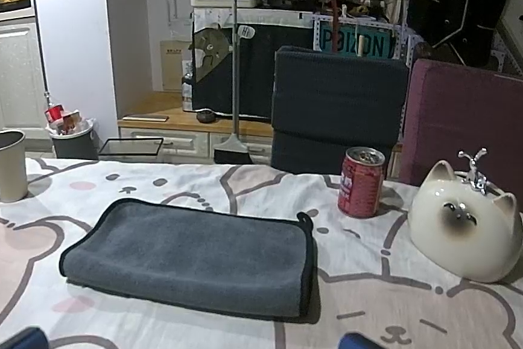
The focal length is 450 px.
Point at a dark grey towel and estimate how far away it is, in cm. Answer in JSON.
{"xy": [209, 261], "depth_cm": 54.8}
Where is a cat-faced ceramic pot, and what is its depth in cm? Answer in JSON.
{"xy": [467, 226], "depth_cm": 48.6}
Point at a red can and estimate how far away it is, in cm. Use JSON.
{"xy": [363, 168], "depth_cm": 59.5}
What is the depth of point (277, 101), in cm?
125.2
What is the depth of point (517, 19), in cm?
148.8
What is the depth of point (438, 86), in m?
1.562
